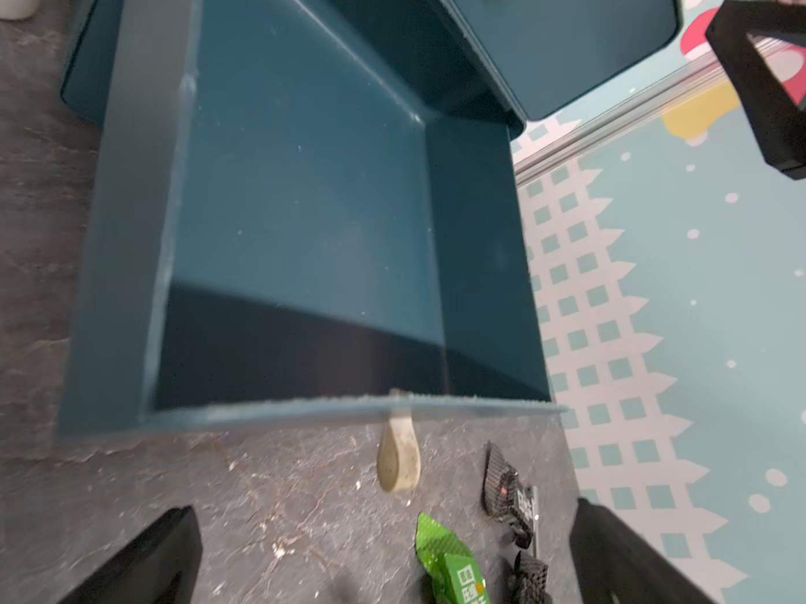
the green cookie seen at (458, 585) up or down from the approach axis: Down.
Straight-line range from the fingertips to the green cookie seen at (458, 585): 20.2 centimetres.
